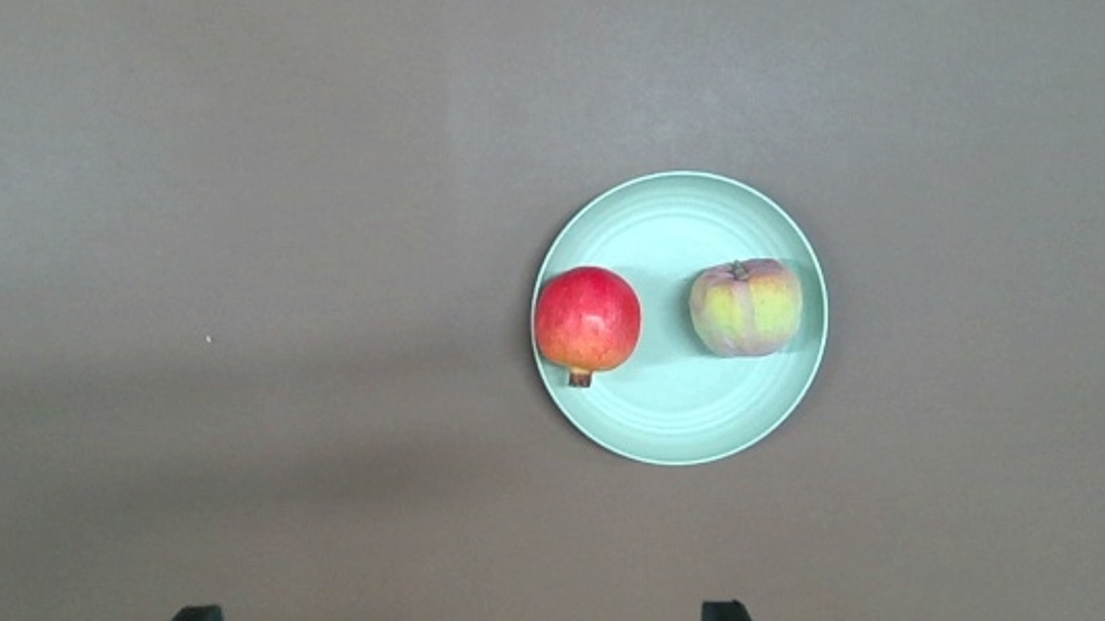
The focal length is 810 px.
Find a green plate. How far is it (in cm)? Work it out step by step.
Position in the image: (676, 405)
Edge pixels: (679, 171), (679, 463)
Span in pixels = 463 − 171 = 292 px
True span ≈ 22.7 cm
Depth = focal length × true span ÷ span in pixels = 810 × 22.7 ÷ 292 = 63.0 cm
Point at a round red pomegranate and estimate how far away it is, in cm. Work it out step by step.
Position in the image: (588, 311)
Edge pixels: (541, 352), (632, 290)
Span in pixels = √((632 − 541)² + (352 − 290)²) = 110 px
True span ≈ 7.9 cm
Depth = focal length × true span ÷ span in pixels = 810 × 7.9 ÷ 110 = 58.2 cm
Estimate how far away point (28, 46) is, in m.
0.625
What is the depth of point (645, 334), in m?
0.636
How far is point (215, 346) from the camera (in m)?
0.652
